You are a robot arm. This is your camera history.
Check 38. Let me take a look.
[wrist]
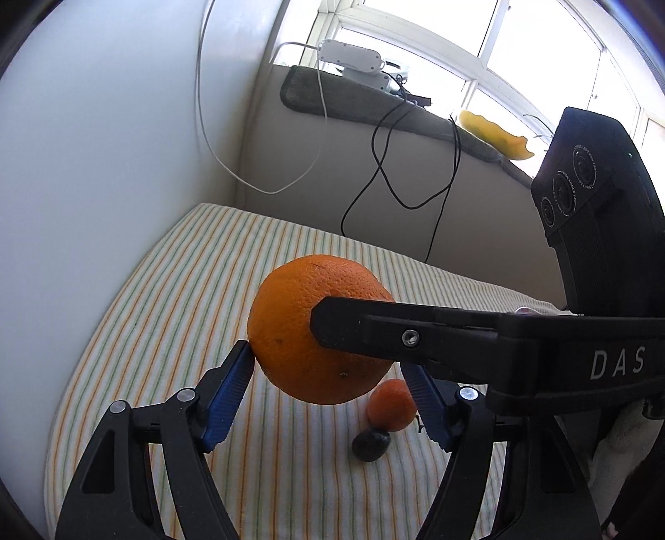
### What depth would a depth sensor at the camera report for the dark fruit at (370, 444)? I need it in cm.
12.5 cm

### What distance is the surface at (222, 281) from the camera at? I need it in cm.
20.0 cm

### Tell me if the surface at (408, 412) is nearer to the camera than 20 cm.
yes

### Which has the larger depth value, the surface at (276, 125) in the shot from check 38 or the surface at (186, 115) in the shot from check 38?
the surface at (276, 125) in the shot from check 38

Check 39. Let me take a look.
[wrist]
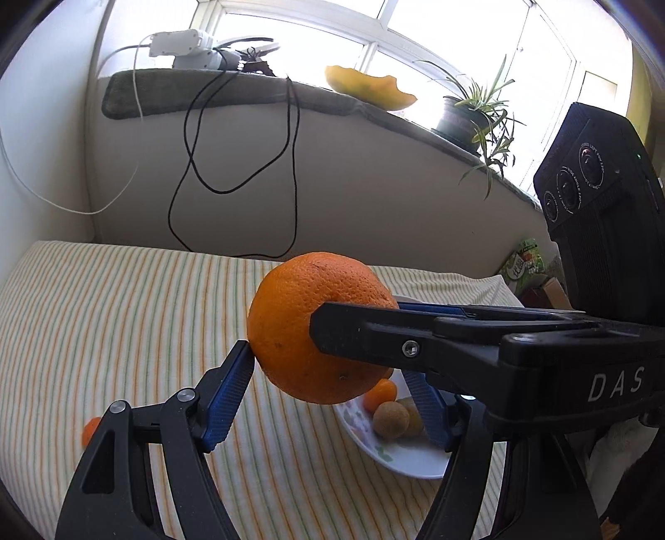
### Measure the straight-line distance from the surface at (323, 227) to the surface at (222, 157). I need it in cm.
23.3 cm

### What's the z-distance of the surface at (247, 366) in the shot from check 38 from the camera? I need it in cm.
10.0 cm

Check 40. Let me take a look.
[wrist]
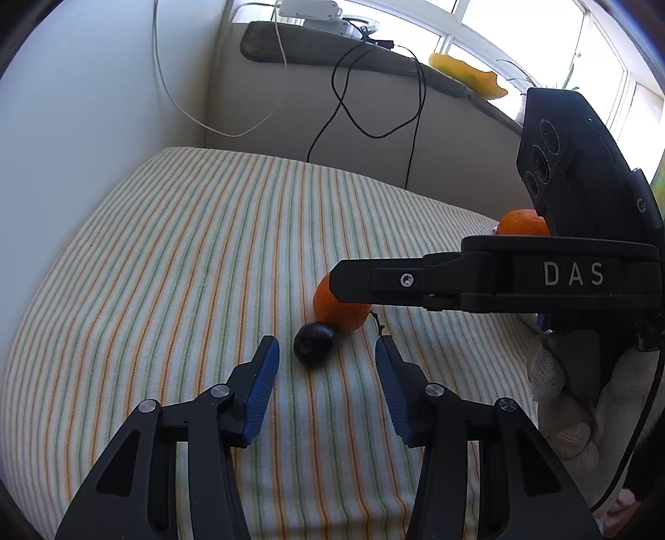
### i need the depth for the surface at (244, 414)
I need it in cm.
7.0 cm

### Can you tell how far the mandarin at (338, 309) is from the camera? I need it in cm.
12.9 cm

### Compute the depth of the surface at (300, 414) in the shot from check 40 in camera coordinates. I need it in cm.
10.6 cm

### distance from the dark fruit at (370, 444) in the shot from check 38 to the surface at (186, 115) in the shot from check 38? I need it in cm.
30.5 cm

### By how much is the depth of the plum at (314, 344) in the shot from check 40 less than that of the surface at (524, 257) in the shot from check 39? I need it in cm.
55.0 cm

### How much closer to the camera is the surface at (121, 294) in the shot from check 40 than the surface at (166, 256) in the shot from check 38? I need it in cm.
8.4 cm

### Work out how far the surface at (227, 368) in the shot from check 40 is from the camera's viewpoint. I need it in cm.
11.1 cm

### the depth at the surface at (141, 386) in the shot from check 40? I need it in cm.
8.9 cm

